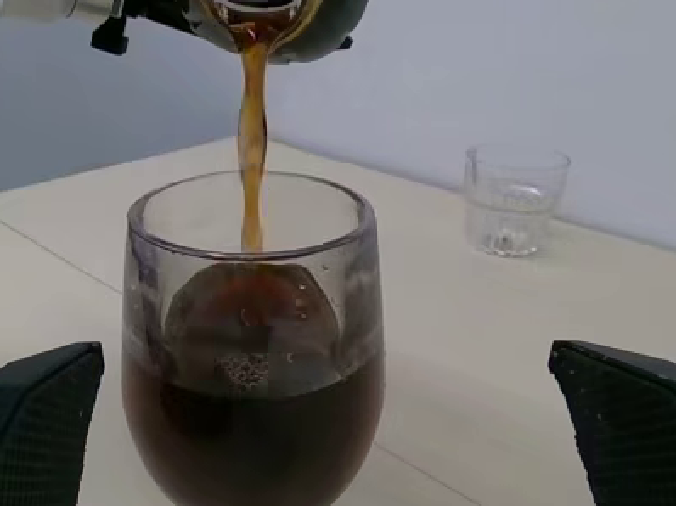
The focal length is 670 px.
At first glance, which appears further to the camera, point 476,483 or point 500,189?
point 500,189

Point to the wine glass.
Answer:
[250, 399]

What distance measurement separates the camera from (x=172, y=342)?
146 millimetres

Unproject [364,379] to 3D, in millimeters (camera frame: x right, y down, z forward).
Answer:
(6, 31, 164)

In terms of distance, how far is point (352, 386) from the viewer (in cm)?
15.9

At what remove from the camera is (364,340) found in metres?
0.162

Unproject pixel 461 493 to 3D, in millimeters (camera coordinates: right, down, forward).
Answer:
(57, 113, 313)

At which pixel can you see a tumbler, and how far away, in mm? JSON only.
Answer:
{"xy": [512, 197], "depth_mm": 562}

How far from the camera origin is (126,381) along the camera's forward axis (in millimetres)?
160

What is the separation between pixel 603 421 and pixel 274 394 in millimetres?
74

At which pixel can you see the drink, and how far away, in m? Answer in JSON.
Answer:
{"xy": [250, 148], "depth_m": 0.176}

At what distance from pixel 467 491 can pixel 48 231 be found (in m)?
0.419

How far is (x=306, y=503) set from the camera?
0.160 m

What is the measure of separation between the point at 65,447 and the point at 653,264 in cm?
59.0

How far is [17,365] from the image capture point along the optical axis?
0.264 feet

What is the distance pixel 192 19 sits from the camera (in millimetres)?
160

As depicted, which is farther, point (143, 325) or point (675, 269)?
point (675, 269)

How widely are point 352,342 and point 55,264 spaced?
414 millimetres

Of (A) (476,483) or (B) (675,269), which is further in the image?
(B) (675,269)

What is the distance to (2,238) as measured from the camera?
537 mm
